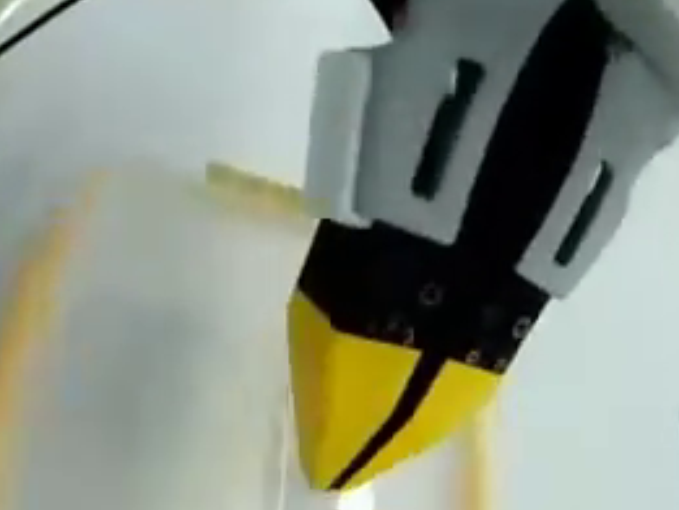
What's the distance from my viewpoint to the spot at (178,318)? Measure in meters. 0.230 m
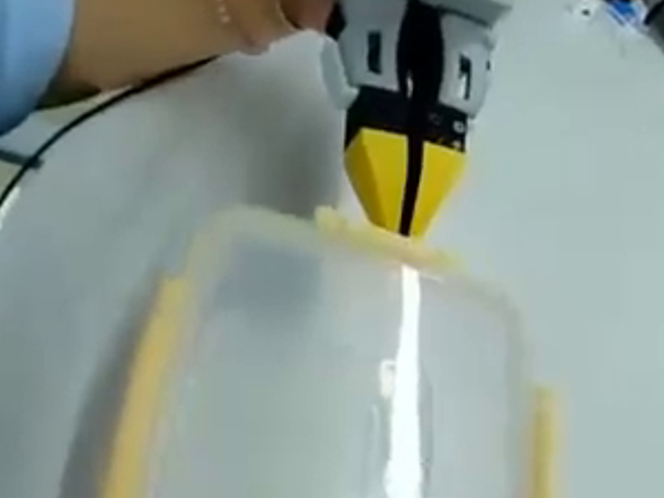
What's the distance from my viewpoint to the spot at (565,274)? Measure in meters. 0.323 m
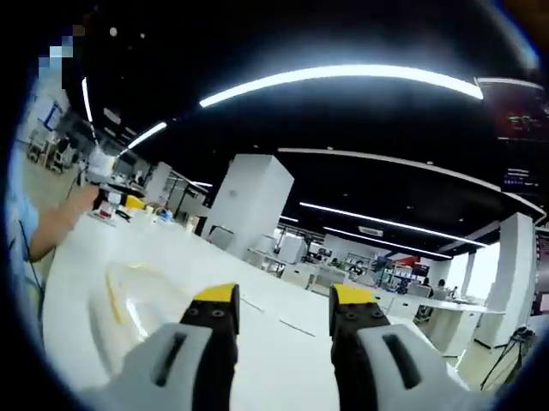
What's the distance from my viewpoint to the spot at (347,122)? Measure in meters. 2.185 m
